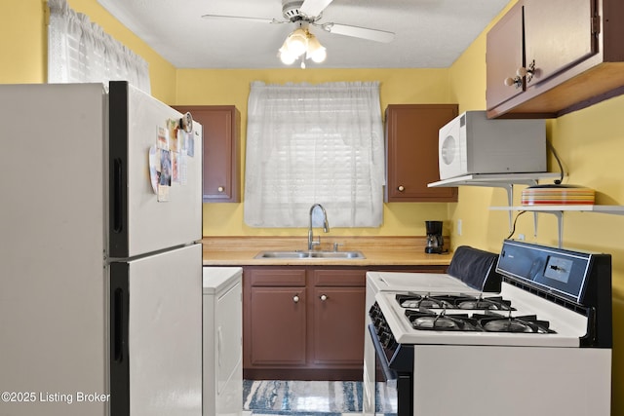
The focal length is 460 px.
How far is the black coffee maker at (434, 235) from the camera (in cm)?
368.2
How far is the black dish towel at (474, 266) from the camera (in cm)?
252.7
